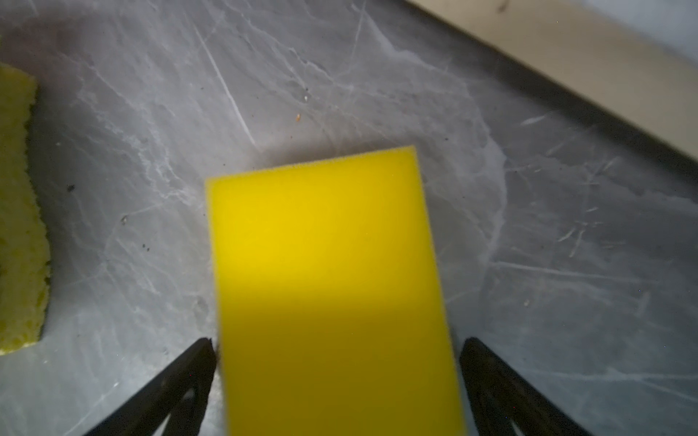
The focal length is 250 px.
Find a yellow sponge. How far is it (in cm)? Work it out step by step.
Position in the image: (338, 359)
Opposite edges: (220, 324), (439, 290)
Size in pixels = sqrt((439 - 220)**2 + (324 - 290)**2) = 222 px
Actual size ~ 6.8 cm
Distance = focal length * actual size / size in pixels = 250 * 6.8 / 222 = 7.7 cm
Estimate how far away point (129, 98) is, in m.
0.115
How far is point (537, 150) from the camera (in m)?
0.111
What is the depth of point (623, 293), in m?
0.104
